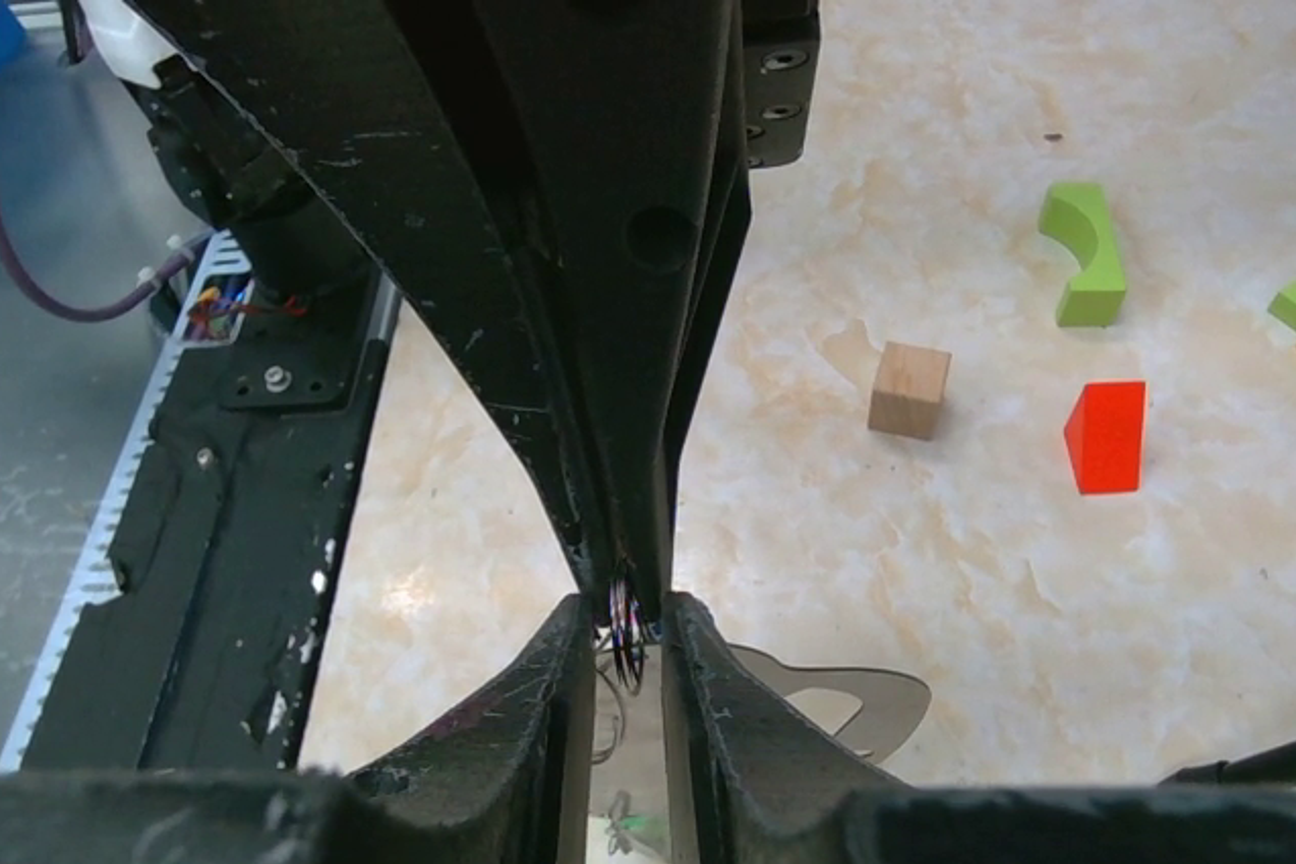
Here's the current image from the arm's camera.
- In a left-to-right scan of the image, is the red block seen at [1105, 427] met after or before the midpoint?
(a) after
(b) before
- (a)
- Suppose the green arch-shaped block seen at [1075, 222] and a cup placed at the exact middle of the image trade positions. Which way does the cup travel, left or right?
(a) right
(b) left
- (a)
